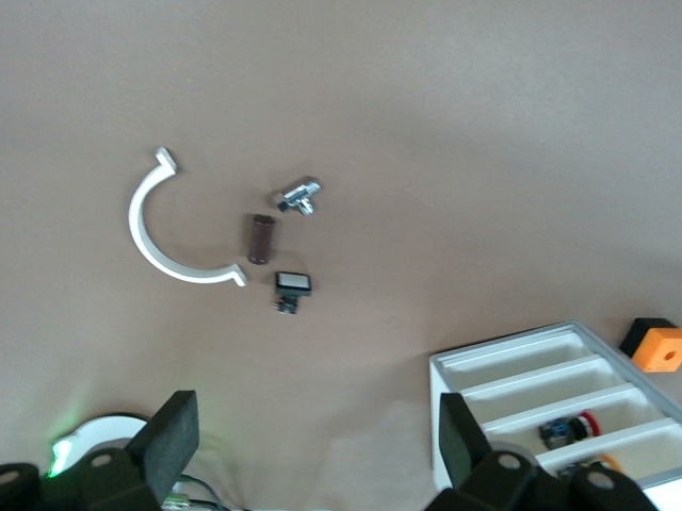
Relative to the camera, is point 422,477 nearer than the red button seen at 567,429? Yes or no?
no
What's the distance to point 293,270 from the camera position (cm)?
It's roughly 59.5 cm from the lens.
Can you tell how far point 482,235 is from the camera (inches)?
24.6 in or so.
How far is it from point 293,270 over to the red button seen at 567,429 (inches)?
roughly 18.5 in
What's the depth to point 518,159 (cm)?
Approximately 57.7 cm.
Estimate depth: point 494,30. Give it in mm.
Somewhere near 491 mm.
